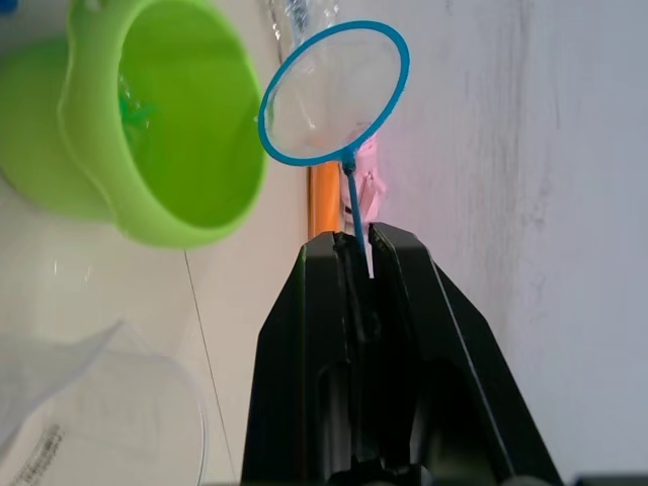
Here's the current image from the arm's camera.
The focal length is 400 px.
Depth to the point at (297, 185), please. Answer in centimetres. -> 49.3 centimetres
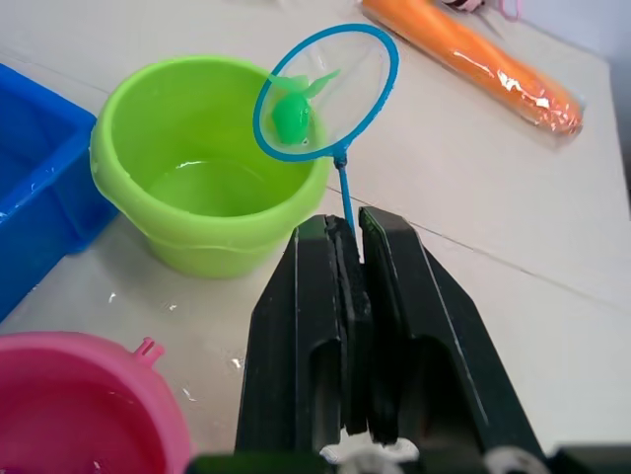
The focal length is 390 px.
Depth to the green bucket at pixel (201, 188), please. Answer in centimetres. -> 25.9 centimetres
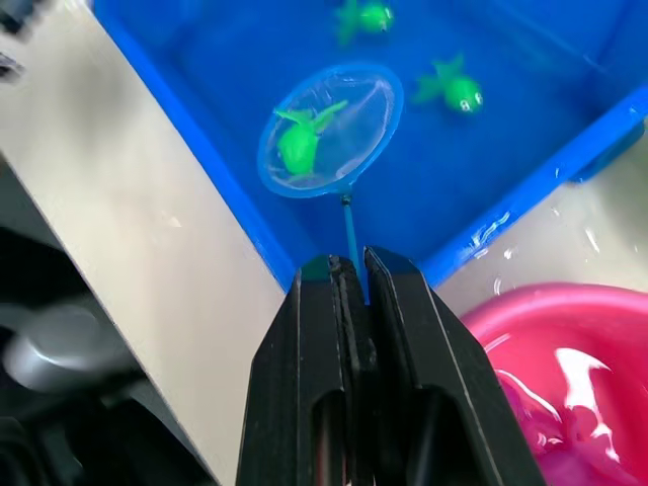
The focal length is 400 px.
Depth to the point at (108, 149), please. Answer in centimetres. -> 34.7 centimetres
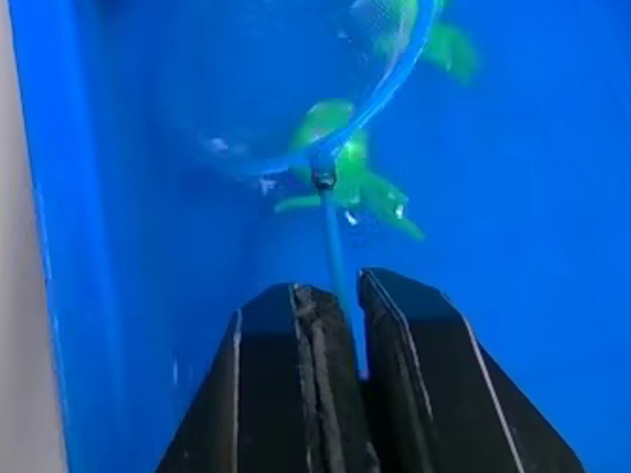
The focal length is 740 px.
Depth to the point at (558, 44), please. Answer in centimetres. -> 19.6 centimetres
